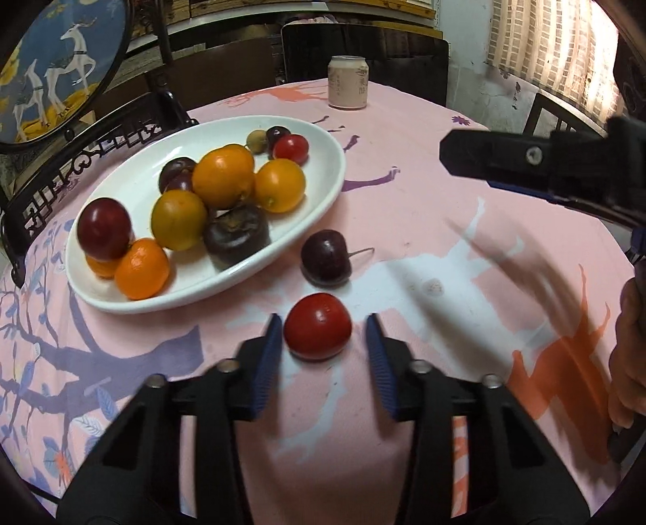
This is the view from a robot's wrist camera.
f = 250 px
Tell me how far into the scene the white oval plate at (323, 137) sits, measured from the camera. Use centimetres. 20.5
Tell me how far into the scene the surface at (138, 299) sits, measured from the camera. Use centimetres. 11.3
Tell me how far into the scene the dark cherry at (325, 257) sits, measured from the camera. Use centimetres. 12.9
Tell me how far into the scene the pale drink can at (348, 83) sits, measured from the camera. Use centimetres. 31.0
Tell me how far into the scene the red cherry tomato at (317, 332) sits, measured from the camera. Use centimetres. 10.1
